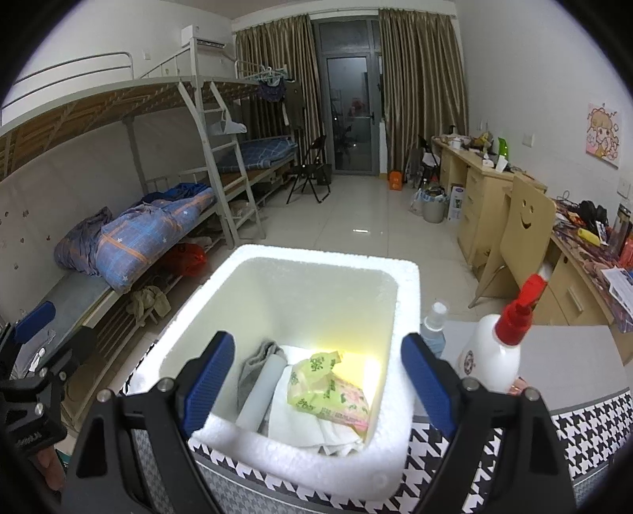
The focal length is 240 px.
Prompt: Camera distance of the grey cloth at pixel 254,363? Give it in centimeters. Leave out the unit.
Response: 23.5

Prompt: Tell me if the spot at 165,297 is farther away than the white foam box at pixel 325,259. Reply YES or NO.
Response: YES

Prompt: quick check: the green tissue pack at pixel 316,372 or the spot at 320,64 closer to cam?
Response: green tissue pack at pixel 316,372

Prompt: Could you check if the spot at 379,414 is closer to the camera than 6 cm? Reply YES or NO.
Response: NO

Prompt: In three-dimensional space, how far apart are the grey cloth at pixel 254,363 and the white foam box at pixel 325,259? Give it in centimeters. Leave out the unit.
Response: 13.2

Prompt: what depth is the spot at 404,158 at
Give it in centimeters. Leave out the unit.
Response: 298.8

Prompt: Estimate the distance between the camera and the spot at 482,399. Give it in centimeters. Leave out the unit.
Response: 6.1

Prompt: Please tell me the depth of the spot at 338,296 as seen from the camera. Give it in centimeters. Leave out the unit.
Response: 21.9

